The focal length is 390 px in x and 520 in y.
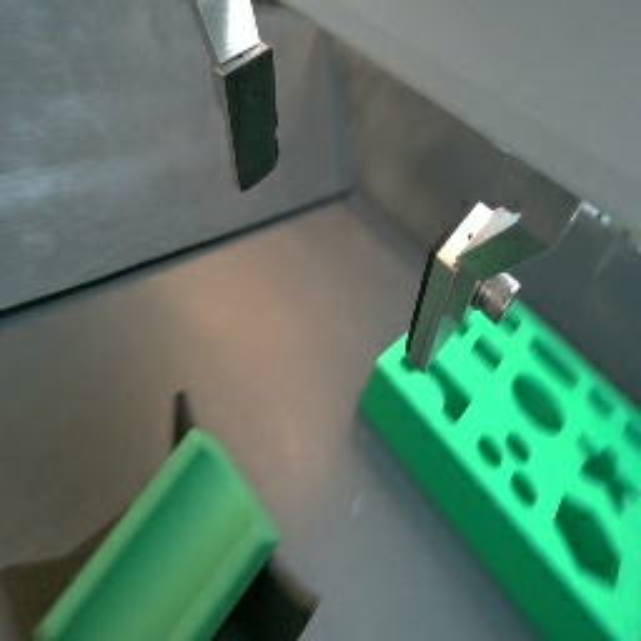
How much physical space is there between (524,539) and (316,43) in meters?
0.541

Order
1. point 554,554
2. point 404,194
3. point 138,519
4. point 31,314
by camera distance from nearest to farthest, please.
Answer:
1. point 138,519
2. point 554,554
3. point 31,314
4. point 404,194

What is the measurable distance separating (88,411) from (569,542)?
40.1cm

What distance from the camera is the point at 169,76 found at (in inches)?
16.53

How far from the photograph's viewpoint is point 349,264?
19.80 inches

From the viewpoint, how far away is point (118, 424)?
0.963ft

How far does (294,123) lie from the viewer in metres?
0.540

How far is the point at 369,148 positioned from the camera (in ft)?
1.960

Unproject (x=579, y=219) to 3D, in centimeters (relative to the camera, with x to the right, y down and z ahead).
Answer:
(31.3, -8.9, 45.4)

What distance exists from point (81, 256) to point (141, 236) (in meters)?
0.057

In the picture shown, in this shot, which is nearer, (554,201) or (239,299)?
(554,201)

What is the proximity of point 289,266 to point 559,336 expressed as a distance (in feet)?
1.108

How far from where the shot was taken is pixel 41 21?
13.46 inches

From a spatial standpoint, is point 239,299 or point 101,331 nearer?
point 101,331

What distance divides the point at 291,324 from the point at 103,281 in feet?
0.601

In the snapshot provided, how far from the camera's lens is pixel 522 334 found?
43.7cm

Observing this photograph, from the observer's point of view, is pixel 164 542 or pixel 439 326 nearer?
pixel 439 326

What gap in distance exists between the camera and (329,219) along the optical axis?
0.551 metres

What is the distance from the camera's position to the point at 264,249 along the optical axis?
0.469 metres

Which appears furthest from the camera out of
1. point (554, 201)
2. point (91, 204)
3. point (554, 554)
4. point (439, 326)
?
point (91, 204)

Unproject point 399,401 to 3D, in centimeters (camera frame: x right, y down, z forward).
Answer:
(7.4, 5.2, 33.5)

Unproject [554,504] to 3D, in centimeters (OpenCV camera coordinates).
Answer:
(19.2, 11.0, 30.8)

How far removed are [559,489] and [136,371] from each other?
1.173 feet
